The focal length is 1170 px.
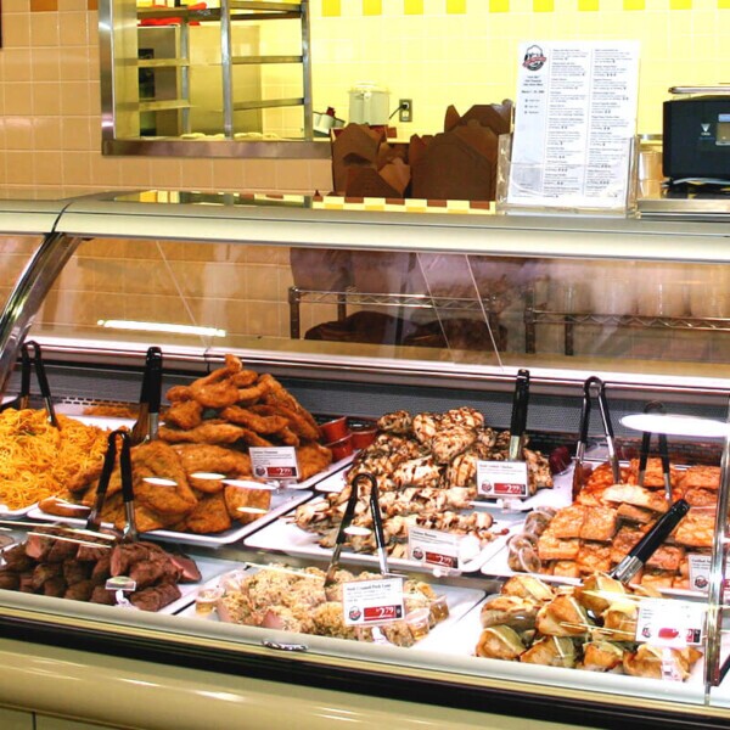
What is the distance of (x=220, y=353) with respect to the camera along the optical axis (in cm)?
297

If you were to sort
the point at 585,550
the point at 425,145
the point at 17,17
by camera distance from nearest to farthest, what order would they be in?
1. the point at 585,550
2. the point at 425,145
3. the point at 17,17

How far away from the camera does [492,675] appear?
6.50ft

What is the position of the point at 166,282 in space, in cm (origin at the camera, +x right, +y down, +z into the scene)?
(-48, -20, 284)

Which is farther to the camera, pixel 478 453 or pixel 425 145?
pixel 425 145

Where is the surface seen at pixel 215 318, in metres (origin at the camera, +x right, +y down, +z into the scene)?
(-0.37, -0.12, 2.93)

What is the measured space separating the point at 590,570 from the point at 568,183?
756mm

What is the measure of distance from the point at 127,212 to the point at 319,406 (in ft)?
2.43

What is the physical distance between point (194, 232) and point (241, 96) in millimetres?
5252

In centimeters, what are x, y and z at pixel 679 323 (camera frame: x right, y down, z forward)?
(68, -9, 254)

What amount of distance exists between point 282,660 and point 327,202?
105 cm

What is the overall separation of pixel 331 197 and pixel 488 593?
1.07m

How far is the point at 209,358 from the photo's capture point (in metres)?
2.98

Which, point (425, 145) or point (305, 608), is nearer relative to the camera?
point (305, 608)

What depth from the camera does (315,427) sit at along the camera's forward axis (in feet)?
9.31

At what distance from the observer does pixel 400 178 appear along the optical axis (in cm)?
370

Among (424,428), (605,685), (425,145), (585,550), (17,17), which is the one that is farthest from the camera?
(17,17)

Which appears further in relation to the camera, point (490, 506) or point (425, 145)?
point (425, 145)

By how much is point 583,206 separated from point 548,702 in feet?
3.15

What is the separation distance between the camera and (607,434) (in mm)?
2604

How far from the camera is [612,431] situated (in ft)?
8.54

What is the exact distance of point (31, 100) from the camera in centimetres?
621

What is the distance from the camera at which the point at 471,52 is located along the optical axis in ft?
22.7
